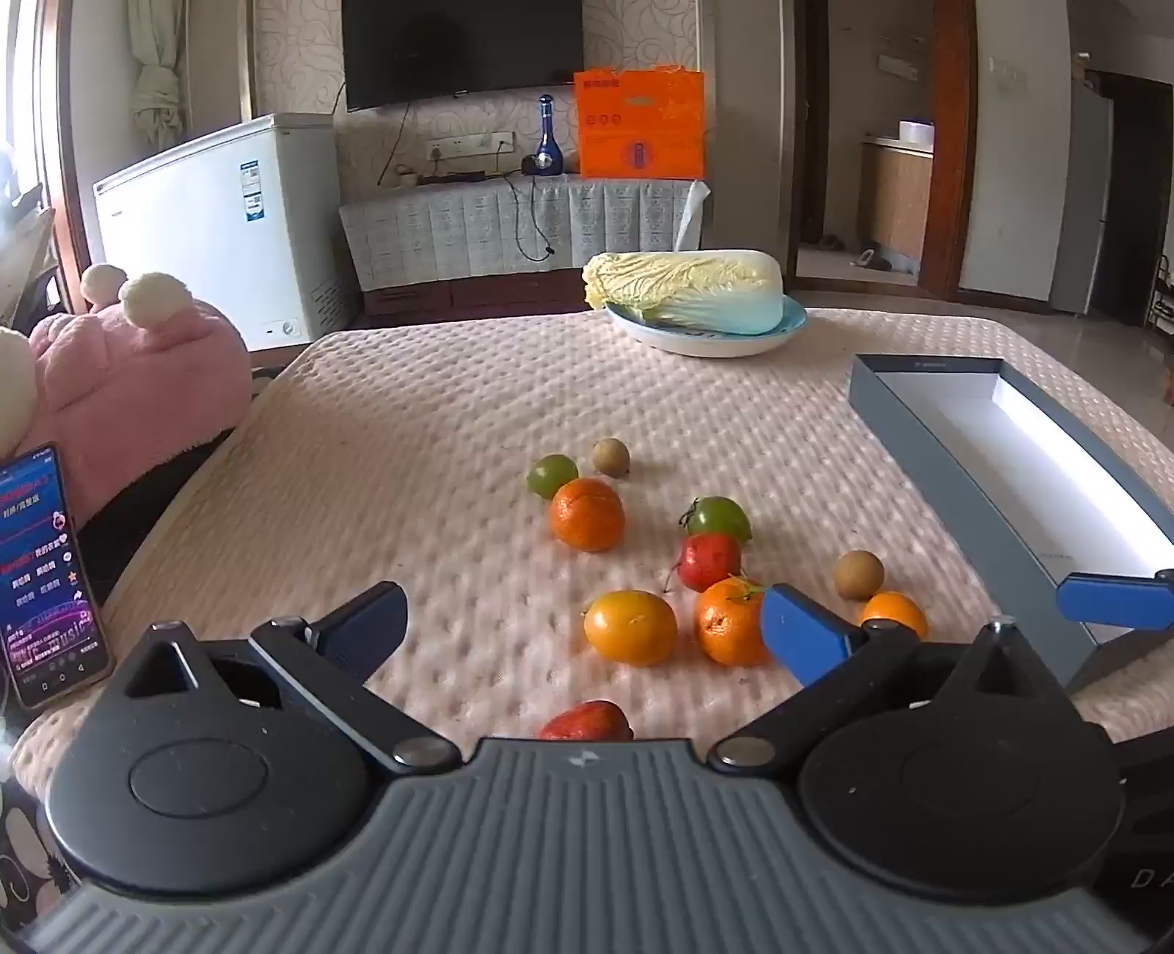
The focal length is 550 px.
As the camera sees it, on which side, left or right, is the pink plush toy free to be touched without a sideways swipe also catching the red fruit at (587, 723)?
a: right
b: left
Answer: b: left
Someone ordered these by distance from the lens, farthest first: the pink plush toy, then the Chinese cabbage. Is that wrong or correct?
a: wrong
b: correct
Answer: a: wrong
Rotate this image 180 degrees: would the yellow-orange fruit at (629, 627) then appear higher than the pink plush toy?
a: no
b: yes
Answer: b: yes
If a loop walks image rows from top to bottom, which of the Chinese cabbage or the red fruit at (587, 723) does it hit first?
a: the red fruit
b: the Chinese cabbage
Answer: b: the Chinese cabbage
Which would be the incorrect pick if the instruction was 'take the one on the right in this view', the pink plush toy or the red fruit at (587, 723)?
a: the red fruit
b: the pink plush toy
Answer: b: the pink plush toy
